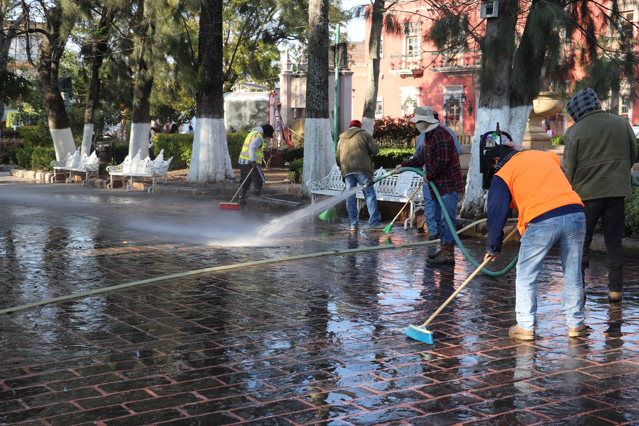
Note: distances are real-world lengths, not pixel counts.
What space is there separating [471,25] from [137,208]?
753 cm

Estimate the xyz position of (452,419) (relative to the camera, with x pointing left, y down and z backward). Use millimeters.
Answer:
(-685, 1065, -3512)

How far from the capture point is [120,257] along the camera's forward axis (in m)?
8.35

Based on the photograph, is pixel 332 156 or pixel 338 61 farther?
pixel 338 61

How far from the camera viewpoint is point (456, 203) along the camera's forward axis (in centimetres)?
802

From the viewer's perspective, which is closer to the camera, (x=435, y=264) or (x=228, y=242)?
(x=435, y=264)

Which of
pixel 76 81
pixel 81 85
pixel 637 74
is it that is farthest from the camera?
pixel 76 81

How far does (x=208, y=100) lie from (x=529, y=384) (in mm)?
13922

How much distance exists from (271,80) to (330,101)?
434cm

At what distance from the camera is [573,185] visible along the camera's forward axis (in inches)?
237

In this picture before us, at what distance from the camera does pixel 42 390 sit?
154 inches

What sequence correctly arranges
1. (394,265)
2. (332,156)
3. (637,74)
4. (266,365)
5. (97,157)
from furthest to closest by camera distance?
(97,157) → (332,156) → (637,74) → (394,265) → (266,365)

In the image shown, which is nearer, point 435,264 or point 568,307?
point 568,307

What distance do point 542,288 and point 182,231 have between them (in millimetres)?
5873

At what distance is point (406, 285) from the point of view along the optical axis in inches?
267

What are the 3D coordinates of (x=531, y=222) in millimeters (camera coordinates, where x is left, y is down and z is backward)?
(-1469, 65, -4707)

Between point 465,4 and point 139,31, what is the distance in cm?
1119

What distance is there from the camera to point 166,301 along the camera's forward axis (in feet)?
19.9

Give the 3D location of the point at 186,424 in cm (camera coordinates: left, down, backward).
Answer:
(67, 107, -342)

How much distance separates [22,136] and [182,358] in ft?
83.7

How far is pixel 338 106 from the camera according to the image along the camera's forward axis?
3234cm

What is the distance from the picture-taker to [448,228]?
25.8 ft

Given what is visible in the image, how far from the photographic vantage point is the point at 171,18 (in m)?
17.1
